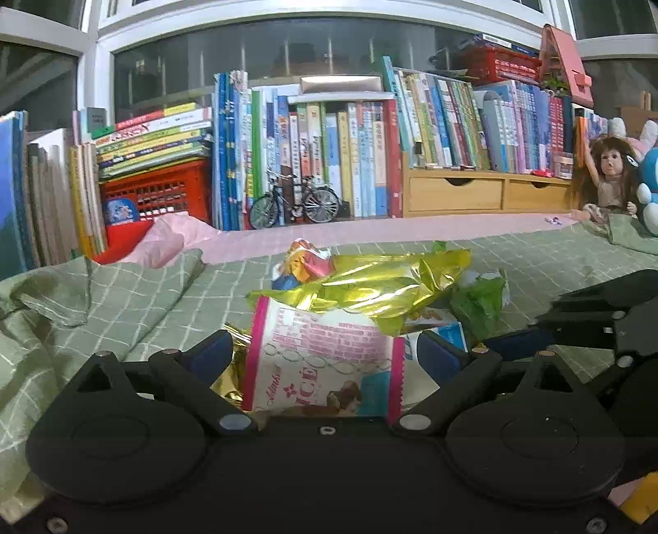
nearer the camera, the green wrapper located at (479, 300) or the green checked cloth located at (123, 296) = the green wrapper
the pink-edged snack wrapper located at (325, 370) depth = 0.123 meters
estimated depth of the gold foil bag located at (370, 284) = 0.189 meters
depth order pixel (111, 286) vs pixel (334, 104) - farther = pixel (334, 104)
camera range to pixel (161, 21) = 0.523 meters
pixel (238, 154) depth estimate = 0.497 meters
